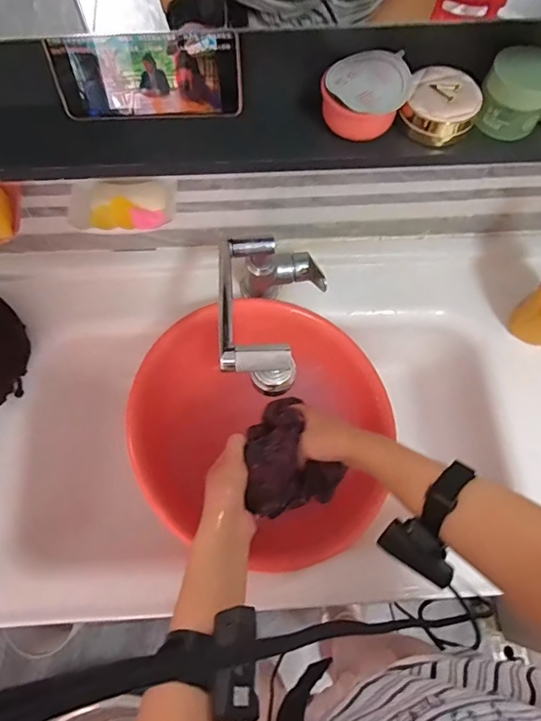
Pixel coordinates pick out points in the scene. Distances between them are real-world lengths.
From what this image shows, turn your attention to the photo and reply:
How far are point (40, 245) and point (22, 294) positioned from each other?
81 mm

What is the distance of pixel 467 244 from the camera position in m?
0.721

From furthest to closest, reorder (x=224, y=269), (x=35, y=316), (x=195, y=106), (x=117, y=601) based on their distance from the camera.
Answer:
(x=35, y=316) → (x=117, y=601) → (x=224, y=269) → (x=195, y=106)

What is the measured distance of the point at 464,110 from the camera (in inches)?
16.89

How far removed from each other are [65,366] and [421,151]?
1.839 ft

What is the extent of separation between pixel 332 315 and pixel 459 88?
1.332 feet

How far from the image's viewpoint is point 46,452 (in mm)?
673

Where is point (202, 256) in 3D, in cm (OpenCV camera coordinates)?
(-10.9, -16.7, 74.5)

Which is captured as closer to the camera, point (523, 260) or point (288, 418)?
point (288, 418)

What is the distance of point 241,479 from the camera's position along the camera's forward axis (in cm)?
49.4

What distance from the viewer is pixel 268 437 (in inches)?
20.88

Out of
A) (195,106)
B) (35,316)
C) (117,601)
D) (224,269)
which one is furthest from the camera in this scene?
(35,316)

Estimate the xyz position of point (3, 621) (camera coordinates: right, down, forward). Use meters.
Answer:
(-0.337, 0.330, 0.589)

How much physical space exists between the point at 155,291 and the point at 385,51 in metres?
0.456

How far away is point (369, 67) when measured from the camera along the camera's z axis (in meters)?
0.432

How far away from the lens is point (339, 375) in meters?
0.706

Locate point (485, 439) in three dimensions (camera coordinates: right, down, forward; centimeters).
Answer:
(32.1, 11.7, 69.5)

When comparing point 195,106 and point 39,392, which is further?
point 39,392

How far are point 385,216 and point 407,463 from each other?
379 millimetres

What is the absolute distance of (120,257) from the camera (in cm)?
71.5

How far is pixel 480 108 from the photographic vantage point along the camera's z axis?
43.4cm

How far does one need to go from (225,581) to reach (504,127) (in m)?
0.493

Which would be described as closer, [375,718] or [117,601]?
[375,718]
